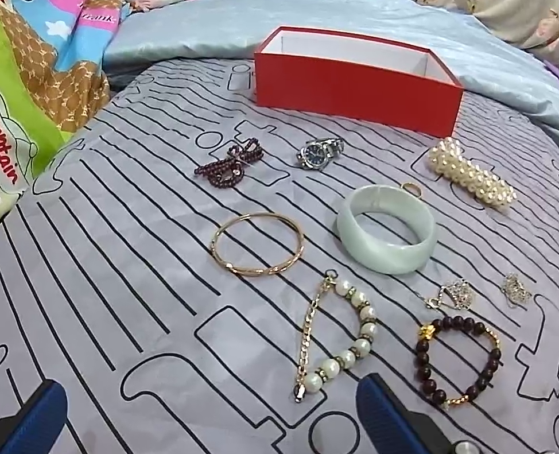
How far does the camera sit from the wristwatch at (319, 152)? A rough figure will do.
approximately 12 in

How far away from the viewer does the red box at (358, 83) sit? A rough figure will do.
approximately 14 in

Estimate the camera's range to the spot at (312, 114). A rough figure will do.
approximately 15 in

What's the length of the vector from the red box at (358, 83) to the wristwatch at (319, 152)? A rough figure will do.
approximately 4 in

